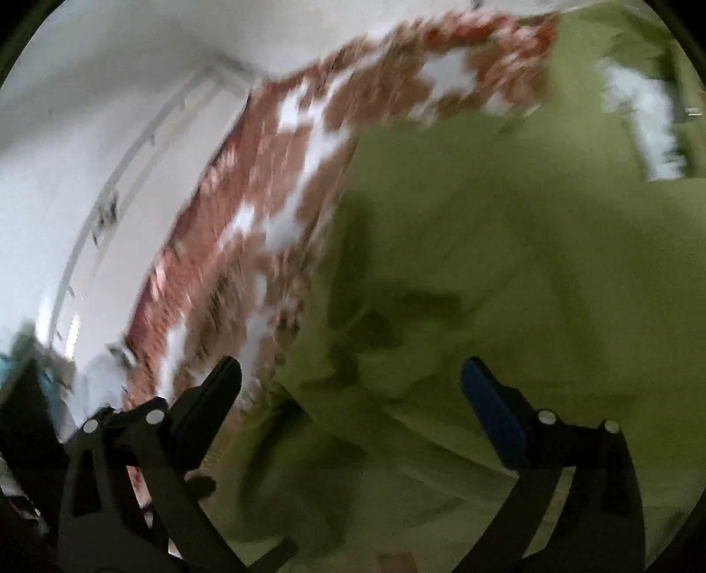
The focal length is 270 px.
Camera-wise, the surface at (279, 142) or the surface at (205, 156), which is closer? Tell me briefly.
The surface at (279, 142) is closest.
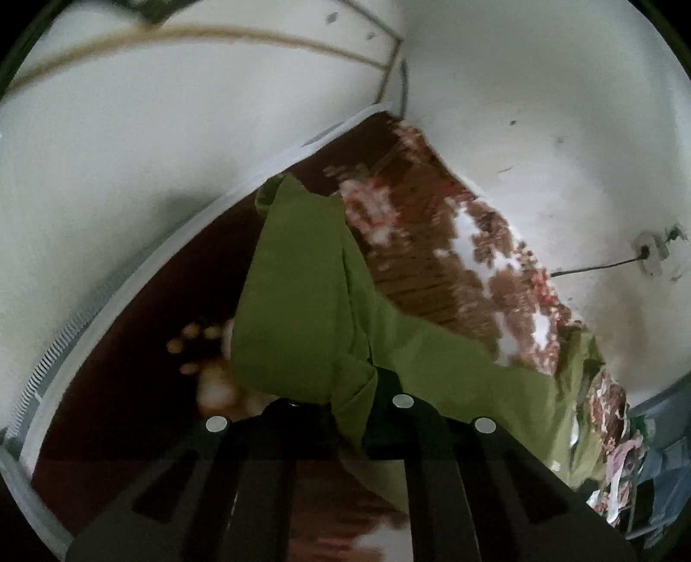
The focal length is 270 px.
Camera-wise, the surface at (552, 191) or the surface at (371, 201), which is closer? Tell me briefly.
The surface at (371, 201) is closest.
